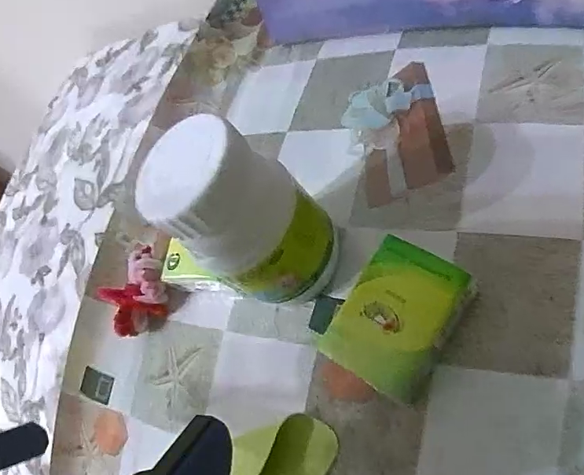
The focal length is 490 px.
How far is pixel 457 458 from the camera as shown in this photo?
186 mm

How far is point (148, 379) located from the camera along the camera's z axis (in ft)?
0.954

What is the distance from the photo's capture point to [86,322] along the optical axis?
313 mm

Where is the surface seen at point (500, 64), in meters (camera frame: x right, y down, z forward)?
(0.119, -0.107, 0.259)

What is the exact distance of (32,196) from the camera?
48.9 cm

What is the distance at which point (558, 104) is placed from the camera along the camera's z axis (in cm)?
22.9

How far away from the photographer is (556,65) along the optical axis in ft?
0.789

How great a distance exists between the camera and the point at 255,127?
13.29 inches

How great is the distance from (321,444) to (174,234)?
0.391ft

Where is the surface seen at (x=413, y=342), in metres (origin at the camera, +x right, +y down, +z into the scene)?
(0.050, 0.044, 0.194)

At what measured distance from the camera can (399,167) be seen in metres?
0.263

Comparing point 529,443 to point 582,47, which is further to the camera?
point 582,47

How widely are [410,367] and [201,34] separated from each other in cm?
32.8

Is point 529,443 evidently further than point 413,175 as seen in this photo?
No

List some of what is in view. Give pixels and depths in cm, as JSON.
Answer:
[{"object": "white-capped bottle", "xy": [239, 219], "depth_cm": 19.4}]

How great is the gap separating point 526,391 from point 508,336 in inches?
1.03

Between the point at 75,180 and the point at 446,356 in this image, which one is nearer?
the point at 446,356

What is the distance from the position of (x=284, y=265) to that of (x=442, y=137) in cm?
11.7
